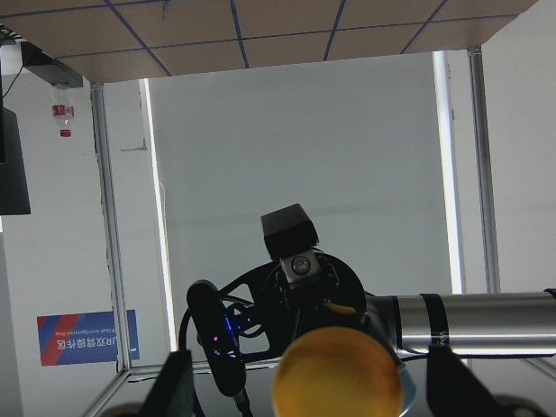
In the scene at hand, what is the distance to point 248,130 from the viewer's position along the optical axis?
2431mm

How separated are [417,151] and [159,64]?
1.702 metres

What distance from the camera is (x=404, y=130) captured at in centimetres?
243.7

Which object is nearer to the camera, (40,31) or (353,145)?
(40,31)

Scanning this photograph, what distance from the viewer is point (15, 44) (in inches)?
42.91

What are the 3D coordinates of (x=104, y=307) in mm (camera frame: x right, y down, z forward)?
(-1010, 579, 2443)

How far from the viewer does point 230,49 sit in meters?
1.131

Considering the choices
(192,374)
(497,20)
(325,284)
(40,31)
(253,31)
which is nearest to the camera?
(192,374)

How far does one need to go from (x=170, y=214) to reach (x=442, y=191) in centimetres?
159.5

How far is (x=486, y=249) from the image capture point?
131.9 cm

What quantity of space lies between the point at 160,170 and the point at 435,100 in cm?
164.6

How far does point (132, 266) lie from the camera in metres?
2.457

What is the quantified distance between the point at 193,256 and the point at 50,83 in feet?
4.489

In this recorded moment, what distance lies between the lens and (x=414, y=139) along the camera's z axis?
2440 mm

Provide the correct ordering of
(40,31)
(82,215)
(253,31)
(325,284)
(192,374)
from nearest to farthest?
(192,374)
(325,284)
(40,31)
(253,31)
(82,215)

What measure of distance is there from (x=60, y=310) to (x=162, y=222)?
78.8 centimetres

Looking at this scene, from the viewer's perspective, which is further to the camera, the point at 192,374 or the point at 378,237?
the point at 378,237

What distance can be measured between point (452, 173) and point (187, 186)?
1.541m

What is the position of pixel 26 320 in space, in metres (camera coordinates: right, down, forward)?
(-1.480, 0.658, 2.452)

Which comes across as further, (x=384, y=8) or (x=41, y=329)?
(x=41, y=329)

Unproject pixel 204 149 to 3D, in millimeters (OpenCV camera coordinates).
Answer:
(-429, -340, 2436)

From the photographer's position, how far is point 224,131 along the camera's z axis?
2.431m

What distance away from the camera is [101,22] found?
35.52 inches
